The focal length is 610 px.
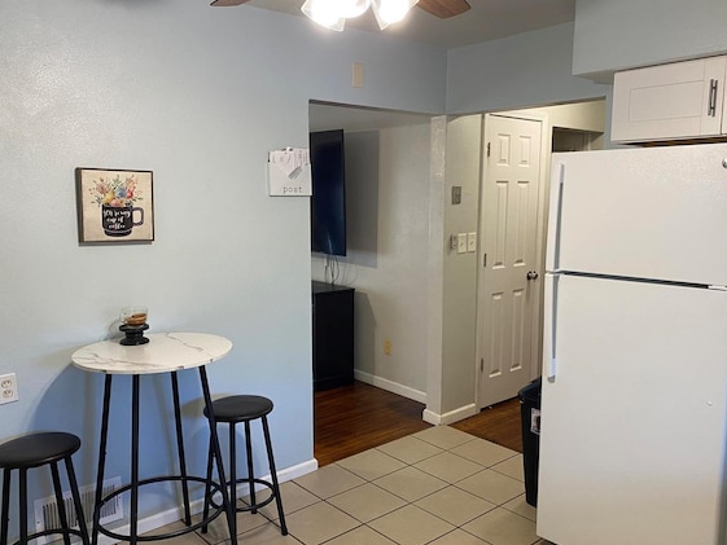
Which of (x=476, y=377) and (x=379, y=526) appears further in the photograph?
(x=476, y=377)

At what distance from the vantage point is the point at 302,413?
3.31m

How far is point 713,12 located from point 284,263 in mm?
2118

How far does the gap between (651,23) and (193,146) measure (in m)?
1.99

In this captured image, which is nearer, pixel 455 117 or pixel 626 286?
pixel 626 286

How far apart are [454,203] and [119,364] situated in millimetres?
2415

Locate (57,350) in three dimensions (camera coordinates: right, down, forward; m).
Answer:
(-1.23, 0.31, 2.46)

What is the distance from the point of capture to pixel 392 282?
4.68m

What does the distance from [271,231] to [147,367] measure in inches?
43.5

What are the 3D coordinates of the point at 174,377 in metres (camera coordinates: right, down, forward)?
(-0.83, 0.46, 2.67)

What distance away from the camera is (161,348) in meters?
2.40

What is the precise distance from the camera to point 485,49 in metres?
3.64

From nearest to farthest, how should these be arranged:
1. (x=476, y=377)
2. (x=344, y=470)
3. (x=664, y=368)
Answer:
(x=664, y=368) < (x=344, y=470) < (x=476, y=377)

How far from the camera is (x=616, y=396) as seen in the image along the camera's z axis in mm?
2321

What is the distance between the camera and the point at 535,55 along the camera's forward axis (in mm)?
3369

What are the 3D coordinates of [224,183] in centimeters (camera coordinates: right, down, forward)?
(-65, -42, 287)

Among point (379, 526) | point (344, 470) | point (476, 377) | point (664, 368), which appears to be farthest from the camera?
point (476, 377)

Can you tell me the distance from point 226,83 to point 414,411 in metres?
2.59

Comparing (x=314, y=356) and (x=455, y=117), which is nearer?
(x=455, y=117)

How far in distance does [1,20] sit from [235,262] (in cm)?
132

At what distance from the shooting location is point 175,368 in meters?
2.16

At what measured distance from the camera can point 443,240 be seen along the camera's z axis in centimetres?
393

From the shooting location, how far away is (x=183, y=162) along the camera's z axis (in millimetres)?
2732
